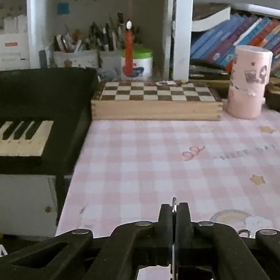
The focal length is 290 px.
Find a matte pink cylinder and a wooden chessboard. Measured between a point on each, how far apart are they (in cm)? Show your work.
Matte pink cylinder: at (248, 82), depth ≈ 63.2 cm
Wooden chessboard: at (158, 100), depth ≈ 61.6 cm
Difference across the image ≈ 20.7 cm
Depth difference = 63.2 - 61.6 = 1.6 cm
Total distance = √(difference across the image² + depth difference²) = √(20.7² + 1.6²) = 20.8 cm
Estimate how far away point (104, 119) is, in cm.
61.5
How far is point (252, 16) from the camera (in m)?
0.770
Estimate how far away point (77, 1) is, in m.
0.868
